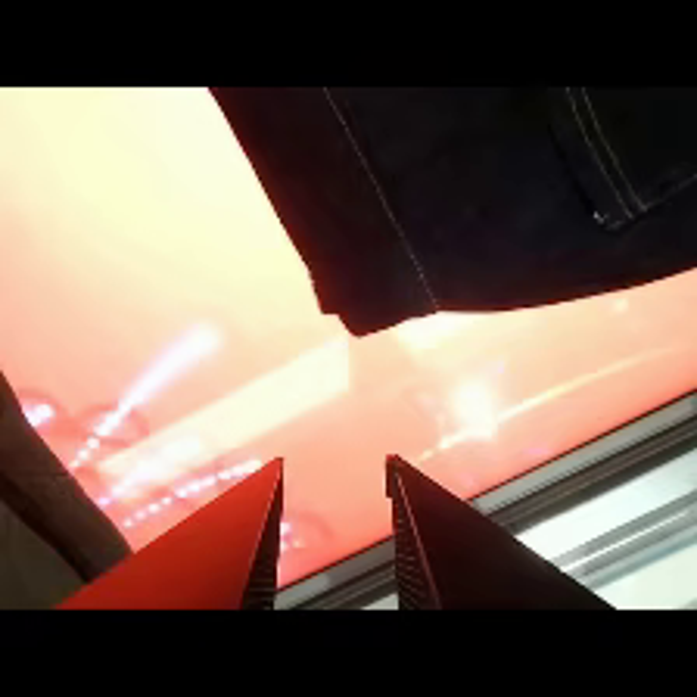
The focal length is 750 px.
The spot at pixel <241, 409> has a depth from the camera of thirty-seven centimetres.
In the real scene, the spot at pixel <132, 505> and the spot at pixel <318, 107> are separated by twenty-two centimetres, point to point.
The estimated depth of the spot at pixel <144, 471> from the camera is thirty-eight centimetres.
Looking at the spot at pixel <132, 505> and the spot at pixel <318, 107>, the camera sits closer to the spot at pixel <318, 107>.
